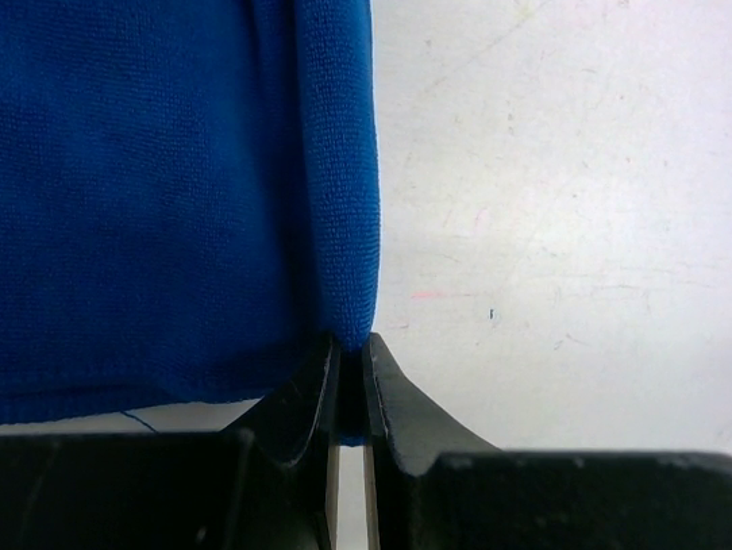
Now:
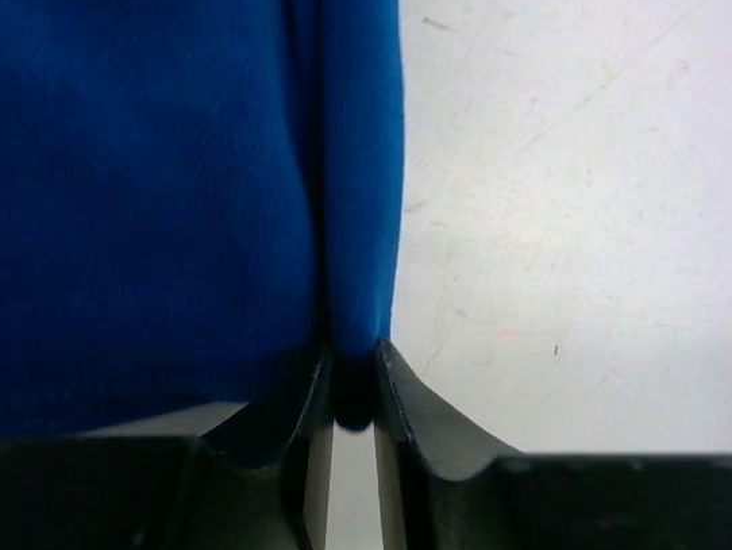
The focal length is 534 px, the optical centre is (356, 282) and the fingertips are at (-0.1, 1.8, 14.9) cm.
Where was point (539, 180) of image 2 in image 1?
[447, 127]
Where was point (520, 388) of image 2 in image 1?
[450, 356]
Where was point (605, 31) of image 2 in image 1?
out of view
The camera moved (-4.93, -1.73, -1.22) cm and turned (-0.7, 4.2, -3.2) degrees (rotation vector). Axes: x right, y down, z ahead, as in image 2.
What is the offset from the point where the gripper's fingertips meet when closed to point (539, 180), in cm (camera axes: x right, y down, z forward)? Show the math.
Same point in image 1: (447, 127)
Lens distortion: small
With the camera's turn undone = (447, 127) rotated by (0.7, -4.2, 3.2) degrees = (416, 126)
Disparity in x = 416 − 539 = -123 px
Pixels from centre = 416 − 356 = 60 px
Depth = (focal length × move right − pixels from centre × move ahead) / disparity = (534 × (-4.93) − 60 × (-1.22)) / (-123) = (-2632.62 − (-73.2)) / (-123) = -2559.42 / (-123) = 20.8 cm
Right of the camera = (x − centre x) × depth / focal length = (539 − 356) × 20.8 / 534 = 7.1 cm
Down from the camera = (y − centre y) × depth / focal length = (180 − 282) × 20.8 / 534 = -4.0 cm
From the fingertips = (right, down, depth) − fingertips = (7.1, -4.0, 20.8) − (-0.1, 1.8, 14.9) = (7.2, -5.8, 5.9) cm
Between the fingers? no
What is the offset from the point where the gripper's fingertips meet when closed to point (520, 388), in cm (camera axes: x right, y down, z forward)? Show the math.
Same point in image 1: (450, 356)
Lens distortion: small
With the camera's turn undone = (450, 356) rotated by (0.7, -4.2, 3.2) degrees = (406, 353)
Disparity in x = 406 − 520 = -114 px
Pixels from centre = 406 − 356 = 50 px
Depth = (focal length × move right − pixels from centre × move ahead) / disparity = (534 × (-4.93) − 50 × (-1.22)) / (-114) = (-2632.62 − (-61)) / (-114) = -2571.62 / (-114) = 22.6 cm
Right of the camera = (x − centre x) × depth / focal length = (520 − 356) × 22.6 / 534 = 6.9 cm
Down from the camera = (y − centre y) × depth / focal length = (388 − 282) × 22.6 / 534 = 4.5 cm
From the fingertips = (right, down, depth) − fingertips = (6.9, 4.5, 22.6) − (-0.1, 1.8, 14.9) = (7.0, 2.7, 7.7) cm
Between the fingers? no
